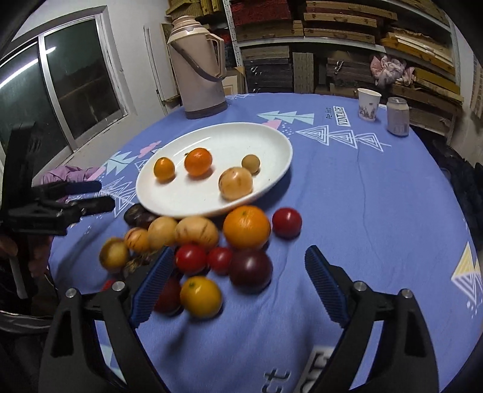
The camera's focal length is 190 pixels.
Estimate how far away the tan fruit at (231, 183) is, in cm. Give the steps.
Actual size ~ 4.3 cm
Opposite edges: (218, 188), (252, 177)
Size in pixels = sqrt((252 - 218)**2 + (188 - 177)**2) = 36 px
Distance = focal length * actual size / size in pixels = 190 * 4.3 / 36 = 22.7 cm
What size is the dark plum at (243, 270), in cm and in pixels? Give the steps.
Actual size ~ 3.7 cm
Opposite edges: (228, 270), (272, 270)
Size in pixels = 272 - 228 = 44 px
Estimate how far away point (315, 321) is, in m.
0.124
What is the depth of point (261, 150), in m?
0.318
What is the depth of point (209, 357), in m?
0.113
